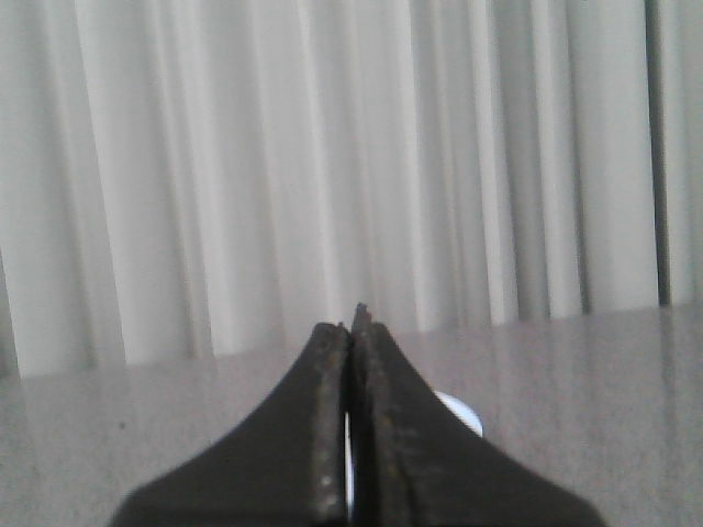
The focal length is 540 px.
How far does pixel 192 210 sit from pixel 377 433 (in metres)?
0.751

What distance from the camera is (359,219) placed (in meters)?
0.796

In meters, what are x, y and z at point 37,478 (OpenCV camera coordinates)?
(-0.282, 0.214, 0.486)

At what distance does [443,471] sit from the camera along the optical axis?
6.5 centimetres

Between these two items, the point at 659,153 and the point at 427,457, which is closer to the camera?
the point at 427,457

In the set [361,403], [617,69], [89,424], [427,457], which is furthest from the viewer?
[617,69]

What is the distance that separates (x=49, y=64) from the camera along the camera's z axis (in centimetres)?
76.5

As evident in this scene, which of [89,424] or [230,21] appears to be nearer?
[89,424]

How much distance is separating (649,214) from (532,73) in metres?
0.267

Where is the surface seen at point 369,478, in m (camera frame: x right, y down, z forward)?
(0.003, 0.036, 0.080)

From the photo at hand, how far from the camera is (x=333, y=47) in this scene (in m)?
0.763

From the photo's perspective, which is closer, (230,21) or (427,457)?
(427,457)

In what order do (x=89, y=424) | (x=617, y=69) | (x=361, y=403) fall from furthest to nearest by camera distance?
(x=617, y=69) > (x=89, y=424) > (x=361, y=403)

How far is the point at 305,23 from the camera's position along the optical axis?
74.8cm

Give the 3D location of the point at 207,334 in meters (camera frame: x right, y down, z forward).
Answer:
(-0.218, 0.143, 0.809)

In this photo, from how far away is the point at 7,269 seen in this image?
2.519 feet

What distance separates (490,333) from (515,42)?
41.6 cm

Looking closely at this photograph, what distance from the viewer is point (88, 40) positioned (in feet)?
2.399

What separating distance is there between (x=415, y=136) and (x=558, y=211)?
23.8cm

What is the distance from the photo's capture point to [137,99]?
30.09 inches

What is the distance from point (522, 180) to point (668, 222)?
0.218 metres

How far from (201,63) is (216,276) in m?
0.296

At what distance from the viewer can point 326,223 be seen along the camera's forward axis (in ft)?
2.534
